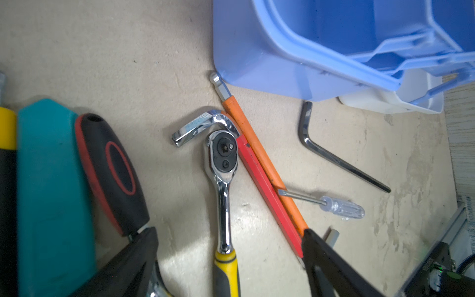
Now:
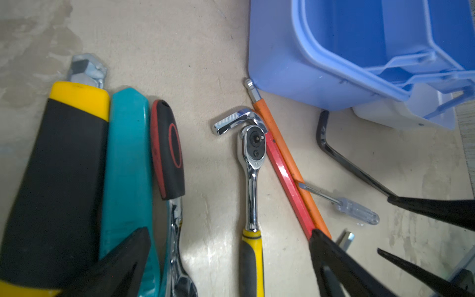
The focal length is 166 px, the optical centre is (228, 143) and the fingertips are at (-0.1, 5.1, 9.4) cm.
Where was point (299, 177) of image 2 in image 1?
[279, 181]
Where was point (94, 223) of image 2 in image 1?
[5, 289]
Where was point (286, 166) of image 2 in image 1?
[263, 172]
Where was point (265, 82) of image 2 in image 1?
[235, 75]
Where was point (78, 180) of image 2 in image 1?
out of view
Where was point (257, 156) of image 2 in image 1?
[227, 167]
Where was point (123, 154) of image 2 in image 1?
[41, 192]
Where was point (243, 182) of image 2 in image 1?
[213, 197]
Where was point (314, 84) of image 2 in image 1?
[292, 77]
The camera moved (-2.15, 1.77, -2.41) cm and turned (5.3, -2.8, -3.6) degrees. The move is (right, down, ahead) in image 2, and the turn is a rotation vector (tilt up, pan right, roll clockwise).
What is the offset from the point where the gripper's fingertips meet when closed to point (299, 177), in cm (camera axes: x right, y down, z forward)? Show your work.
Match in image 1: (279, 181)
Lens distortion: small
With the camera's turn undone = (279, 181) rotated by (-5.3, 2.8, 3.6) degrees = (286, 202)
Shift in y = 202 - 177 = 25 px
Pixels from centre = 202 - 143 = 59 px
Depth = (focal length * move down - pixels from centre * move ahead) / shift = (166 * 1.77 - 59 * (-2.41)) / 25 = (293.82 - (-142.19)) / 25 = 436.01 / 25 = 17.4 cm
Right of the camera: about 7.5 cm
Down from the camera: about 3.3 cm
Offset = (right, down, depth) - fingertips = (7.5, 3.3, 17.4) - (-0.1, 5.1, 9.4) = (7.6, -1.8, 8.0) cm
Between the fingers? no
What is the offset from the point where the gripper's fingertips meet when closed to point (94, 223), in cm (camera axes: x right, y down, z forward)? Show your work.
Match in image 1: (5, 289)
Lens distortion: small
With the camera's turn undone = (5, 289) rotated by (-5.3, 2.8, 3.6) degrees = (0, 293)
Shift in x = 0 - 94 = -94 px
Pixels from centre = 0 - 228 = -228 px
Depth = (focal length * move right - pixels from centre * move ahead) / shift = (166 * (-2.15) - (-228) * (-2.41)) / (-94) = (-356.9 - 549.48) / (-94) = -906.38 / (-94) = 9.6 cm
Right of the camera: about -7.8 cm
Down from the camera: about 4.4 cm
Offset = (right, down, depth) - fingertips = (-7.8, 4.4, 9.6) - (-0.1, 5.1, 9.4) = (-7.7, -0.7, 0.2) cm
Between the fingers? no
